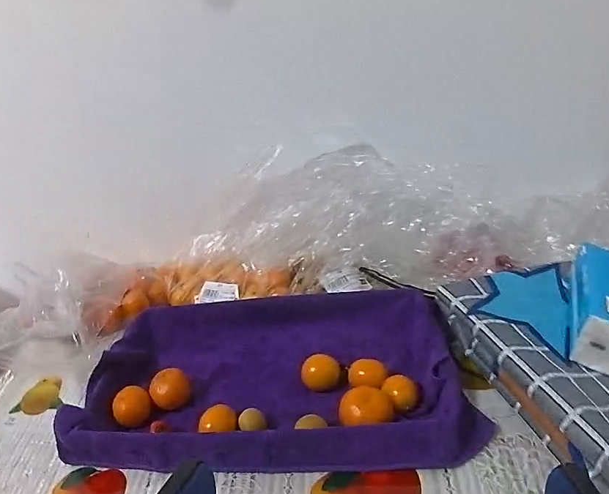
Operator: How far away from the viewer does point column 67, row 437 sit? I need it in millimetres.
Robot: around 338 millimetres
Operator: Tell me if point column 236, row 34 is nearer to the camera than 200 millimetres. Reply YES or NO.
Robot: NO
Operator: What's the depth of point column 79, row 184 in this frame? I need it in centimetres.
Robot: around 63.3 centimetres
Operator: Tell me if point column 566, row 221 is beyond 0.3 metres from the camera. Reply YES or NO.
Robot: YES
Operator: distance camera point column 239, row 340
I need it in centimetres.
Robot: around 49.5 centimetres
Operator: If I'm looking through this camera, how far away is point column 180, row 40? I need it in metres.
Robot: around 0.555 metres
